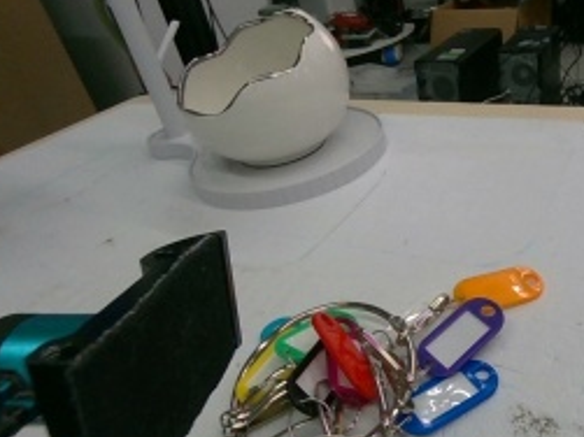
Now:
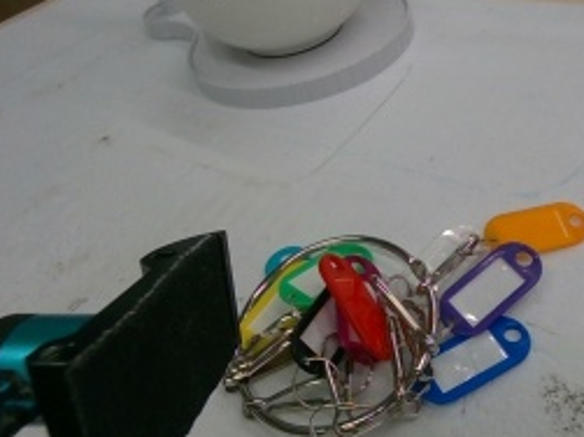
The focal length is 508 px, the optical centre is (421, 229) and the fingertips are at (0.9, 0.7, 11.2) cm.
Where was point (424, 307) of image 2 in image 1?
[404, 354]
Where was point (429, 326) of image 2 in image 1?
[409, 367]
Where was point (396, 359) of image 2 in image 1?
[381, 398]
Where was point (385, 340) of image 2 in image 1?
[370, 383]
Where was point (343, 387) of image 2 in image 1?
[334, 426]
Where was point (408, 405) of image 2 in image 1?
[393, 436]
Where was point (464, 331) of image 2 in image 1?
[439, 372]
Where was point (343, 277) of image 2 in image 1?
[333, 332]
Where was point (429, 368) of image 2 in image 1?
[410, 402]
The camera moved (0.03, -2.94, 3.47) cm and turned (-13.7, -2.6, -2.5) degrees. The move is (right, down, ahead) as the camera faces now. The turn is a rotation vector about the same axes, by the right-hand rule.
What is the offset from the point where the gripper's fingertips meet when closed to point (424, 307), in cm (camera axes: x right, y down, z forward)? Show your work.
In image 1: (404, 354)
Lens distortion: small
With the camera's turn undone = (404, 354) rotated by (13.7, 2.6, 2.5) degrees = (425, 230)
Shift in y = 230 - 307 = -77 px
Pixels from centre = 230 - 229 = 1 px
Depth = (focal length * move down - pixels from centre * move ahead) / shift = (508 * (-2.94) - 1 * 3.47) / (-77) = (-1493.52 - 3.47) / (-77) = -1496.99 / (-77) = 19.4 cm
Right of the camera = (x - centre x) * depth / focal length = (424 - 421) * 19.4 / 508 = 0.1 cm
Down from the camera = (y - centre y) * depth / focal length = (307 - 229) * 19.4 / 508 = 3.0 cm
From the fingertips = (right, down, depth) - fingertips = (0.1, 3.0, 19.4) - (0.9, 0.7, 11.2) = (-0.8, 2.3, 8.2) cm
If I closed now, would that point be between the fingertips? no
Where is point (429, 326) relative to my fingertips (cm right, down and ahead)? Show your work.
In image 1: (409, 367)
Lens distortion: small
With the camera's turn undone = (409, 367) rotated by (13.7, 2.6, 2.5) degrees = (429, 242)
Shift in y = 242 - 326 = -84 px
Pixels from centre = 242 - 229 = 13 px
Depth = (focal length * move down - pixels from centre * move ahead) / shift = (508 * (-2.94) - 13 * 3.47) / (-84) = (-1493.52 - 45.11) / (-84) = -1538.63 / (-84) = 18.3 cm
Right of the camera = (x - centre x) * depth / focal length = (429 - 421) * 18.3 / 508 = 0.3 cm
Down from the camera = (y - centre y) * depth / focal length = (326 - 229) * 18.3 / 508 = 3.5 cm
From the fingertips = (right, down, depth) - fingertips = (0.3, 3.5, 18.3) - (0.9, 0.7, 11.2) = (-0.6, 2.8, 7.1) cm
If I closed now, would that point be between the fingertips? no
